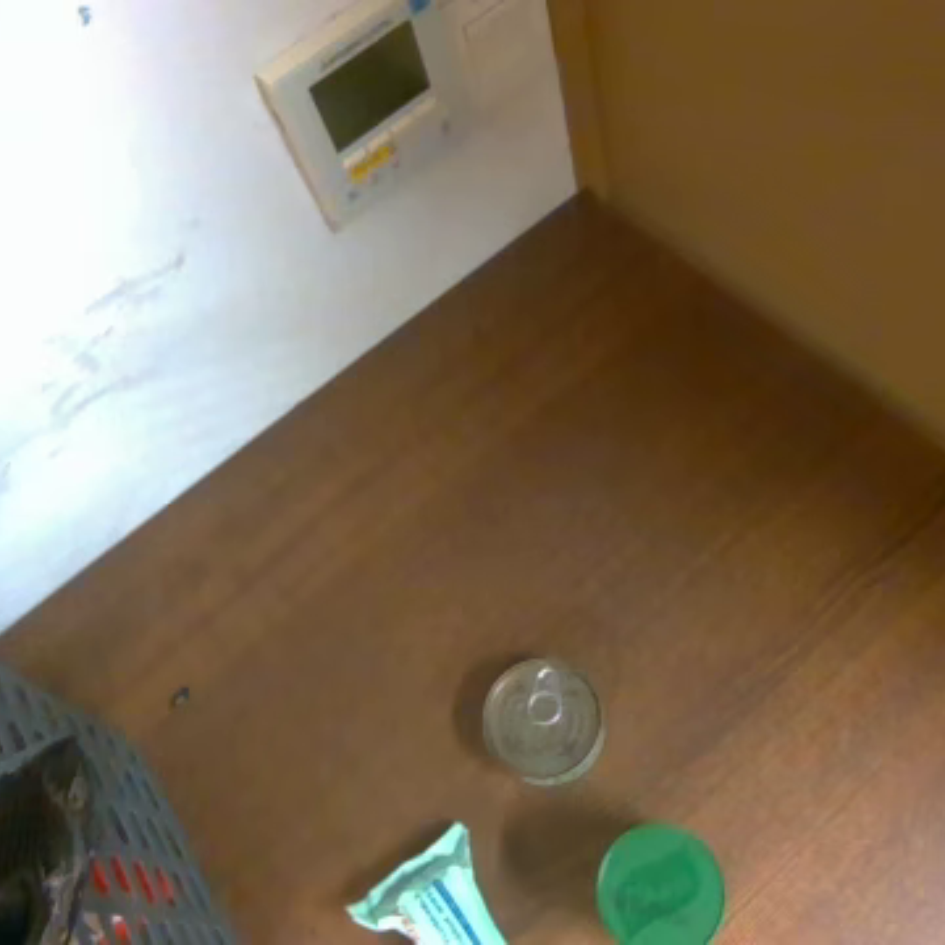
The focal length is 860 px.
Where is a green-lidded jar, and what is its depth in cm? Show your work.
Position in the image: (660, 875)
Edge pixels: (599, 884), (723, 884)
Apparent size = 723 - 599 = 124 px
Physical size ~ 6.3 cm
Distance from the camera = focal length * physical size / apparent size = 860 * 6.3 / 124 = 43.7 cm
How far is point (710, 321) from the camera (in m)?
0.692
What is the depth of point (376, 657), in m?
0.600
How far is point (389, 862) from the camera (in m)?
0.535
